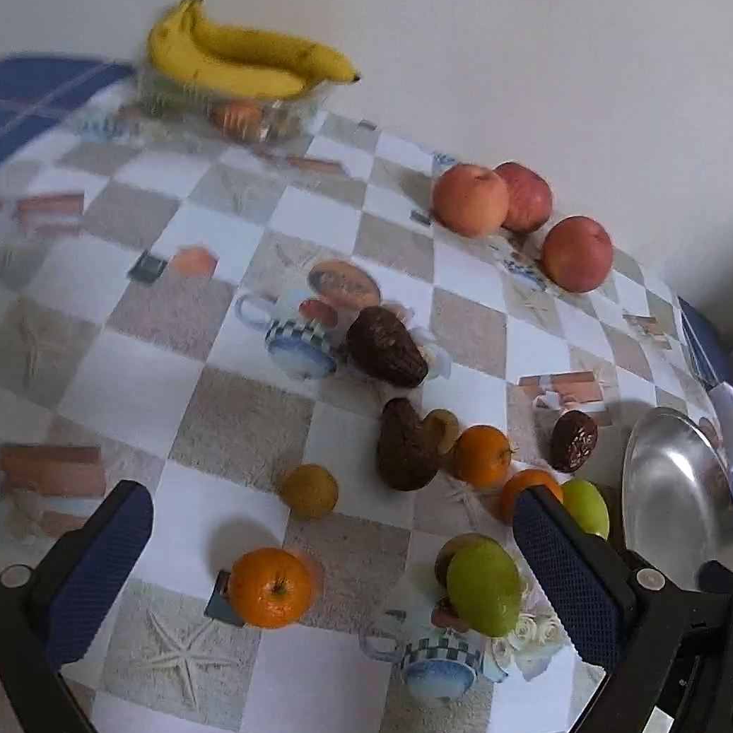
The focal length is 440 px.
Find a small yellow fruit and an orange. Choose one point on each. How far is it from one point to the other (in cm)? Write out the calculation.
Small yellow fruit: pixel (307, 489), depth ≈ 19.5 cm
Orange: pixel (481, 457), depth ≈ 22.7 cm
Gap across the image ≈ 9.4 cm
Depth gap = 22.7 - 19.5 = 3.2 cm
Total distance = √(gap across the image² + depth gap²) = √(9.4² + 3.2²) = 9.9 cm
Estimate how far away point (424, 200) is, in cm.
40.9
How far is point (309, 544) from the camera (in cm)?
20.1
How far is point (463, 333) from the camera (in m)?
0.31
